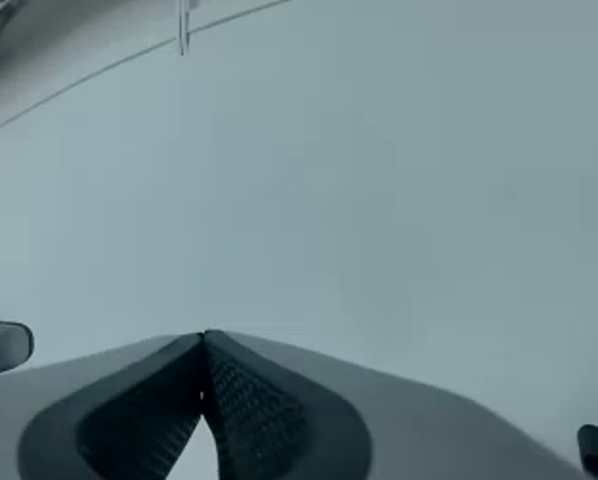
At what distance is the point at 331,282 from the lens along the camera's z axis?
712 millimetres

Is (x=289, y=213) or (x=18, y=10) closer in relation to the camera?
(x=289, y=213)

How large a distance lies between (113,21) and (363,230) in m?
1.507

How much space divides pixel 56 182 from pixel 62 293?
18.45 inches

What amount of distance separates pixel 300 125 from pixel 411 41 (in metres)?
0.437

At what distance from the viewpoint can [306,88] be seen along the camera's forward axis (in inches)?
31.09

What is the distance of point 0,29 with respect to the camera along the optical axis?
1.126 meters

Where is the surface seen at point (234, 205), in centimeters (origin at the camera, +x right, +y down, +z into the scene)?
(-17.3, -9.2, 76.9)

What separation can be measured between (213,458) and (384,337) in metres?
0.530

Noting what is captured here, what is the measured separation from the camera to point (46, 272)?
83.3cm

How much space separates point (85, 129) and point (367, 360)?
1.255 meters

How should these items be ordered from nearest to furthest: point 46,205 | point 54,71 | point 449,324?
point 449,324 → point 46,205 → point 54,71

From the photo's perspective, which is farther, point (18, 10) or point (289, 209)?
point (18, 10)

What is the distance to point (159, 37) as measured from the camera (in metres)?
0.896

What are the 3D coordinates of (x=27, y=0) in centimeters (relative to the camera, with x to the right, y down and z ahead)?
(-193.4, -180.8, 106.9)

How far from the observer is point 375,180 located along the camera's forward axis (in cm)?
73.2

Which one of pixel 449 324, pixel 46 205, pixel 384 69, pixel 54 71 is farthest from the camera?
pixel 54 71

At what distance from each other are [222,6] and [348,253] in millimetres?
1006

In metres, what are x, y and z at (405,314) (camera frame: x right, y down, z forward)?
(0.245, 0.169, 0.683)

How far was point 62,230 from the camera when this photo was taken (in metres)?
0.844

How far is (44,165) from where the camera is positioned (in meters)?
0.909

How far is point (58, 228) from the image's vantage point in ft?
2.789

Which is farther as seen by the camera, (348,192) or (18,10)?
(18,10)
